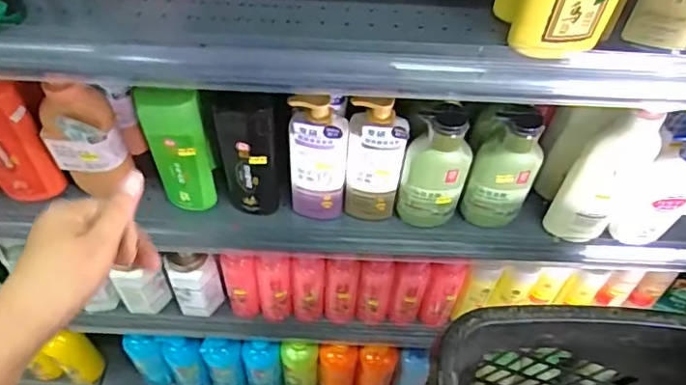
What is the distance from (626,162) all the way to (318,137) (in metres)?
0.374

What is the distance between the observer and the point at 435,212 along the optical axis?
0.788 m

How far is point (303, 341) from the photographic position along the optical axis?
1.155 meters

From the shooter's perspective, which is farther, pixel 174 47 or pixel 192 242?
pixel 192 242

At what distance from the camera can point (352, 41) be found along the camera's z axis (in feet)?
1.857

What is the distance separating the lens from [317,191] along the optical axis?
2.531 ft

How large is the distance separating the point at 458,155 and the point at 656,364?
398 mm

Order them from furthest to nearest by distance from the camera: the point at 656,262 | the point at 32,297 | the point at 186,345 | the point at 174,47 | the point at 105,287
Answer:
the point at 186,345, the point at 105,287, the point at 656,262, the point at 174,47, the point at 32,297

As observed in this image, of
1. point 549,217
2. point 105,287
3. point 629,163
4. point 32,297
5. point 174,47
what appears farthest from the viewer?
point 105,287

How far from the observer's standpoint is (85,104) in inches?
27.18

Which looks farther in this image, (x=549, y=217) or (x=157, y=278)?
(x=157, y=278)

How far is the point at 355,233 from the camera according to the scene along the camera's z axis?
0.865 m

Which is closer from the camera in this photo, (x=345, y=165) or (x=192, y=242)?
(x=345, y=165)

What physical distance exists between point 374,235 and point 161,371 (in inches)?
26.56

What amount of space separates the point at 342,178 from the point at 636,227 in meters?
0.414

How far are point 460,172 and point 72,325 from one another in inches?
31.76

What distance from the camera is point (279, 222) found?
0.866 meters

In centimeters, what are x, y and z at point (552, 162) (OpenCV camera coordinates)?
(29.6, -4.2, 80.2)

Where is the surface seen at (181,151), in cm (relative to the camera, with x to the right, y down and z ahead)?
(-20.7, -5.3, 72.2)

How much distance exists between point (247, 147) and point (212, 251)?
0.296 meters

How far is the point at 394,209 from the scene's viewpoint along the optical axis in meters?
0.817

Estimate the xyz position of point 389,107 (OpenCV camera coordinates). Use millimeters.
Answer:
(56, -102, 678)

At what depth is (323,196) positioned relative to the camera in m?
0.784
